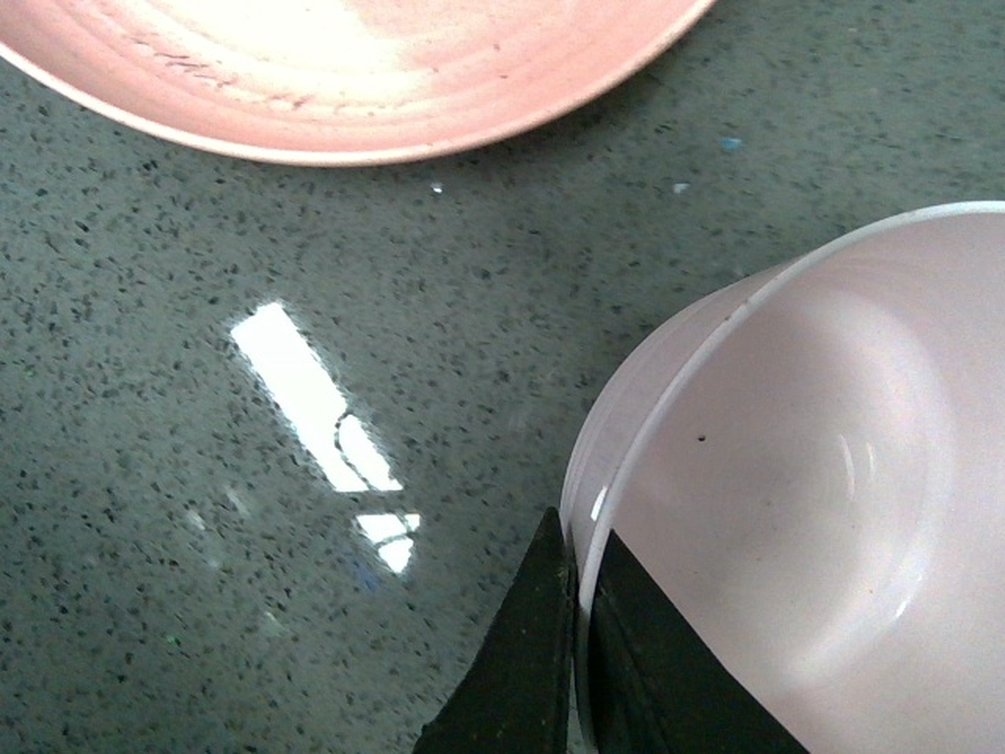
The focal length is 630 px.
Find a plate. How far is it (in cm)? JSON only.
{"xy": [299, 82], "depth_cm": 15.6}
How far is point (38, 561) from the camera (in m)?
0.157
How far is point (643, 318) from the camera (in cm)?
16.8
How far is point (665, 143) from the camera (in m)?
0.170
